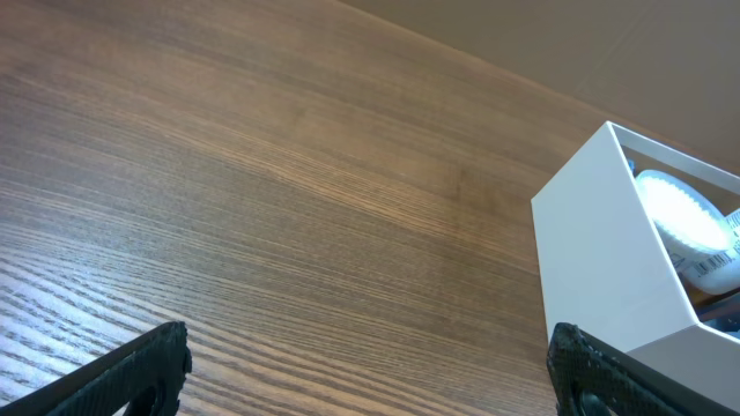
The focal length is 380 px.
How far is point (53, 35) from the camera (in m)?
0.321
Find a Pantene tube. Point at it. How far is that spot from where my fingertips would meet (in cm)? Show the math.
Where the fingertips would meet: at (367, 341), depth ≈ 9.5 cm
Pantene tube: at (689, 221), depth ≈ 28.4 cm
Forward = object depth - fingertip depth = 28.4 - 9.5 = 18.9 cm
Right of the fingertips ≈ 24.5 cm
Down from the fingertips ≈ -2.4 cm
Total distance = √(forward² + right² + down²) = √(18.9² + 24.5² + (-2.4)²) = 31.0 cm
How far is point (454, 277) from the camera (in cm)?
28.6
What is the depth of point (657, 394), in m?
0.061
